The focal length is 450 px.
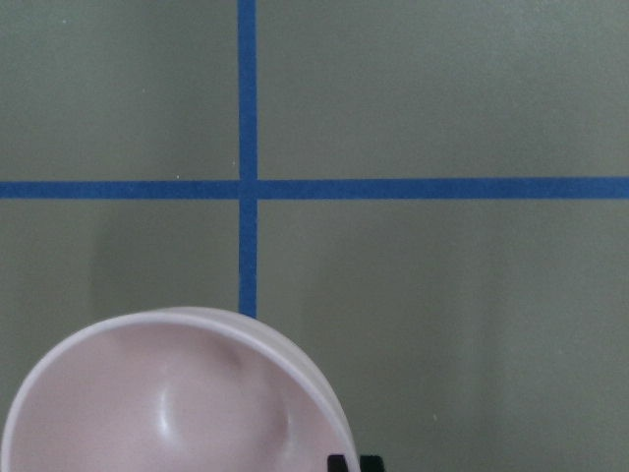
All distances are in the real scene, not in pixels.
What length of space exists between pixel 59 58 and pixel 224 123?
10.8cm

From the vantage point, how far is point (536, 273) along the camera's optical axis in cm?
21.5

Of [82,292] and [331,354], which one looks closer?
[331,354]

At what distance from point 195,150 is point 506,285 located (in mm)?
174

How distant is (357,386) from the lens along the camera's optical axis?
23.1cm

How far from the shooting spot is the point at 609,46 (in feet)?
0.68

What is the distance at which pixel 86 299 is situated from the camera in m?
0.26

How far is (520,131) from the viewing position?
0.21 m

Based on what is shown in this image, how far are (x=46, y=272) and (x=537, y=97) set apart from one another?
279 mm

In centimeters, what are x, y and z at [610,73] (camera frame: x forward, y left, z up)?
(20.7, -13.6, 7.4)

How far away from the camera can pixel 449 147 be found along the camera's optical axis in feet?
0.72

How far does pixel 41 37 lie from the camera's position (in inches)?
10.28

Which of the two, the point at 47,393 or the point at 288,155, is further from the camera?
the point at 288,155

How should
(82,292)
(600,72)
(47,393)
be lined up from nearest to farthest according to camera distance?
1. (47,393)
2. (600,72)
3. (82,292)

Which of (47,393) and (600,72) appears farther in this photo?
(600,72)

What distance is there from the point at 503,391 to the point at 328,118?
160mm

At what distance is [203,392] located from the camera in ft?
0.68

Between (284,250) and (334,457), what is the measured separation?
0.11 m

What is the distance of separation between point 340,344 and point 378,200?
76mm

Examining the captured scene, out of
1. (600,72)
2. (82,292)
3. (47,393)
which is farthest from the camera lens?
(82,292)

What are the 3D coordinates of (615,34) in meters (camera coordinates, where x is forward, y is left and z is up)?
(0.207, -0.138, 0.092)

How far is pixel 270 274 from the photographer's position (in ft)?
0.78

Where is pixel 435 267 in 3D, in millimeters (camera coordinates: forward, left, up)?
(223, -60, -16)
